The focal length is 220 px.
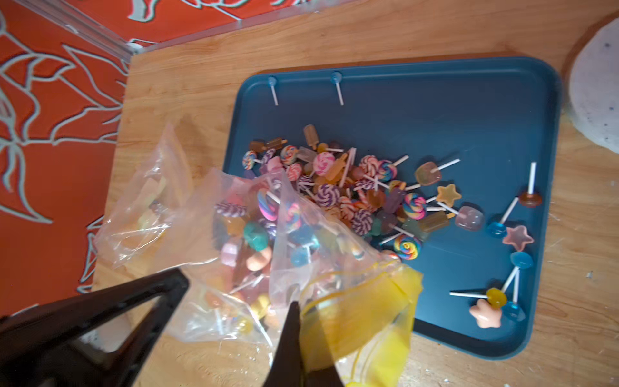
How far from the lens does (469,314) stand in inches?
8.33

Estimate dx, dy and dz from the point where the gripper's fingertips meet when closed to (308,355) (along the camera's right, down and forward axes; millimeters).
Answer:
(1, -3, -29)

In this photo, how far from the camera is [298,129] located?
0.308m

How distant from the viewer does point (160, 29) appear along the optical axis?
47.0 centimetres

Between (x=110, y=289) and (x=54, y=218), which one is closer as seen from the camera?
(x=110, y=289)

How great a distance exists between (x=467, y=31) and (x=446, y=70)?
45mm

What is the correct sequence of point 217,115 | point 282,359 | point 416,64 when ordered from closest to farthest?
point 282,359
point 416,64
point 217,115

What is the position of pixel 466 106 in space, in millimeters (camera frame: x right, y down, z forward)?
(172, -80, 228)

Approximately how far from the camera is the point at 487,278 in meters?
0.208

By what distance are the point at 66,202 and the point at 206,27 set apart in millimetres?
478

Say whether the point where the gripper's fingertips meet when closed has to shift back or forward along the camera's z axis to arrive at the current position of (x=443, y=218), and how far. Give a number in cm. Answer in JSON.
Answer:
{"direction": "forward", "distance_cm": 12.5}

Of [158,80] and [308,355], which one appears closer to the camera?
[308,355]

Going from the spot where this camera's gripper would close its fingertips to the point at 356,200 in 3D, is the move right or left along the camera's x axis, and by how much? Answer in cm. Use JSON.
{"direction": "right", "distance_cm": 5.9}

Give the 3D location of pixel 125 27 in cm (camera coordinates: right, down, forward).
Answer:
(-39.1, -33.2, 47.7)

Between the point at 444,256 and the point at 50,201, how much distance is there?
73.1cm

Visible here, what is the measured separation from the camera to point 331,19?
1.016 feet

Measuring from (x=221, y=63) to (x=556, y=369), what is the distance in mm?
551

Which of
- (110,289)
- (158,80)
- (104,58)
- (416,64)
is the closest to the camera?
(110,289)

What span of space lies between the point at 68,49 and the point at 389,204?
70.9cm

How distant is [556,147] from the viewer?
0.641 feet

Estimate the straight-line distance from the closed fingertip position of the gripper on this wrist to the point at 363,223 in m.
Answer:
0.151

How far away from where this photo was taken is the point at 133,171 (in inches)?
18.76

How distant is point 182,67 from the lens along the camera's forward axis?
0.441m

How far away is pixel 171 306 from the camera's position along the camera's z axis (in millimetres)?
136

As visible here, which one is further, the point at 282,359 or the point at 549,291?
the point at 549,291

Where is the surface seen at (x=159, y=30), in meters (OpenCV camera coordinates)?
(-0.314, -0.321, 0.473)

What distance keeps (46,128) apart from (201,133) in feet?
1.156
